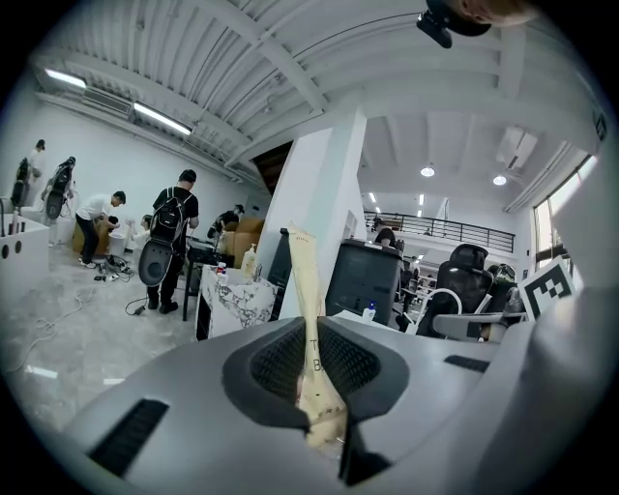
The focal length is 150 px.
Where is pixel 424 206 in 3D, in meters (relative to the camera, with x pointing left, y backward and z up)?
(-4.727, -5.006, 1.688)

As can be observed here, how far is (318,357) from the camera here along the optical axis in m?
0.10

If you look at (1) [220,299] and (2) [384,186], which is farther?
(2) [384,186]

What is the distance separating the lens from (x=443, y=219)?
180.79 inches

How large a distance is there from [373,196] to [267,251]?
6073 millimetres

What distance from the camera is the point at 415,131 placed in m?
2.87

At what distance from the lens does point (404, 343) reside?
2.39 inches

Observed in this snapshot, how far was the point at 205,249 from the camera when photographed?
1380 mm

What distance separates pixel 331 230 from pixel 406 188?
19.205ft

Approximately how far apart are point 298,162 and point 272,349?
2.11 m

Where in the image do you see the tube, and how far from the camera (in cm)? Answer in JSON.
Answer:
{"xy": [308, 320], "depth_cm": 10.3}

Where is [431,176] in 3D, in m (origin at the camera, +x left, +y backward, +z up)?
(-4.617, -4.235, 2.678)

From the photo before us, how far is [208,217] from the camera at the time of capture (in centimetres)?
316.0

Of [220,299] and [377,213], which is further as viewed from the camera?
[377,213]

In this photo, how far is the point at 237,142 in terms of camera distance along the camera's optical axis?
2181 millimetres

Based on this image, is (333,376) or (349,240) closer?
(333,376)

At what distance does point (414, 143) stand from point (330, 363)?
18.376 ft

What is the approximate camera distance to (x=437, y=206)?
4.64 metres
